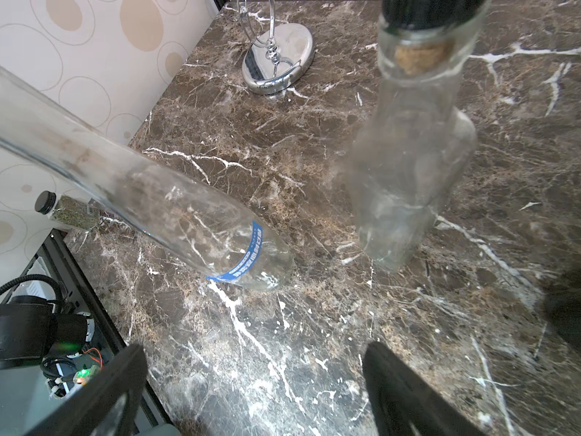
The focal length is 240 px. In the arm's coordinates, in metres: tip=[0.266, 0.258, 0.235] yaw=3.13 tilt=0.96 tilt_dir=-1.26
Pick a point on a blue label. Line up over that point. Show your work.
Blue label: pixel (247, 258)
Spot straight below the gripper: (336, 343)
Offset right in the picture ≈ -0.045 m
Offset up in the picture ≈ 0.061 m
Picture right, in the arm's axes = (cos(yaw), sin(yaw)) = (cos(3.13), sin(3.13)) = (-1.000, 0.012)
Picture up, in the arm's axes = (-sin(yaw), cos(yaw)) = (-0.012, -1.000)
Move = offset right × picture right + offset up × picture up = -0.045 × (-1.000, 0.012) + 0.061 × (-0.012, -1.000) = (0.044, -0.062) m
Goal = tip + move = (0.266, 0.258) + (0.044, -0.062) = (0.310, 0.196) m
Length of the move = √(0.044² + (-0.062)²) = 0.076 m
Lined up before the move (within 0.02 m)? 0.076 ≥ 0.02, so no
